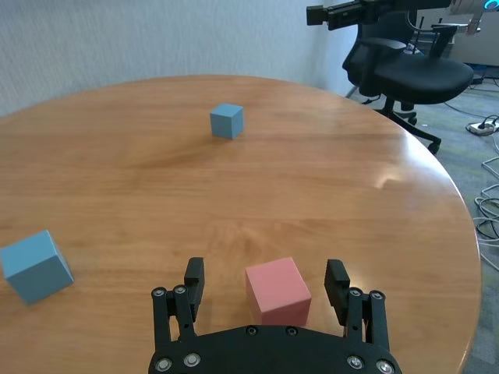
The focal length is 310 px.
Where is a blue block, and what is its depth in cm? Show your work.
Location: (37, 272)
Edge pixels: (21, 241), (47, 296)
Apparent size = sqrt((47 - 21)^2 + (296 - 241)^2) = 61 px
Actual size: about 4.1 cm
Distance = focal length * actual size / apparent size = 310 * 4.1 / 61 = 20.8 cm
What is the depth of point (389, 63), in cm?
160.7
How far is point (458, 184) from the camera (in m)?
1.51
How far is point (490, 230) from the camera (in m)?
1.26
